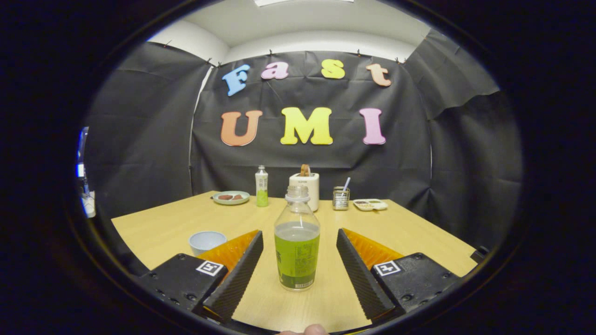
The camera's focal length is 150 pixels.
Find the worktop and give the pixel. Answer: x=409, y=233
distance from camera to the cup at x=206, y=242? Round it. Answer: About 8 in.
